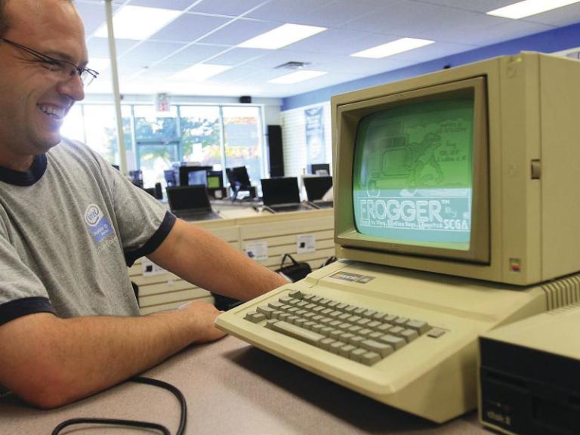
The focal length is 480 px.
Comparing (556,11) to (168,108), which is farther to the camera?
(168,108)

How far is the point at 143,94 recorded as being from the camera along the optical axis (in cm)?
964

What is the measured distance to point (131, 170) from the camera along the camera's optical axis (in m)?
9.90

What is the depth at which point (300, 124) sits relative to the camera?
1061cm

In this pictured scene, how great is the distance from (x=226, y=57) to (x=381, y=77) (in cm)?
298

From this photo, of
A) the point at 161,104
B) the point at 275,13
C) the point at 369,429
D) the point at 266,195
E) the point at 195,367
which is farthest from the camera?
the point at 161,104

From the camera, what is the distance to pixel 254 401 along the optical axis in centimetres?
61

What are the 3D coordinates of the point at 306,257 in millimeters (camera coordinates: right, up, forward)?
(99, -235, 2821)

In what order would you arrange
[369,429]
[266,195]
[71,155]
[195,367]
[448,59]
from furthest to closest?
1. [448,59]
2. [266,195]
3. [71,155]
4. [195,367]
5. [369,429]

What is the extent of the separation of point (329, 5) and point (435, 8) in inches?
42.5

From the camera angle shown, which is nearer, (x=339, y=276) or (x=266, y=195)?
(x=339, y=276)

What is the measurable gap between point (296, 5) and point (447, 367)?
4.67m

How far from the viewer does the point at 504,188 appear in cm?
60

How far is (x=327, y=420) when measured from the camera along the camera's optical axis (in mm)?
556

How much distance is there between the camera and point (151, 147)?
10003 millimetres

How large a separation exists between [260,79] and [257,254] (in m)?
6.48

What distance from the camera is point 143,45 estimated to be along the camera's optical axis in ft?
19.4

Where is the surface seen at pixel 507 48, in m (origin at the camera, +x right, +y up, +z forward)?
(2.87, 2.23, 6.37)

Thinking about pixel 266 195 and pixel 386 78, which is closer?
pixel 266 195

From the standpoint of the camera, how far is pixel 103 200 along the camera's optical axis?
1093mm

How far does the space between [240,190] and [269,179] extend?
3.64 metres

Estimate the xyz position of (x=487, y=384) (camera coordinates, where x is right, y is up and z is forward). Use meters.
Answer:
(0.20, -0.17, 0.50)

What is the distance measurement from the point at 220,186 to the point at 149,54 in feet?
7.69
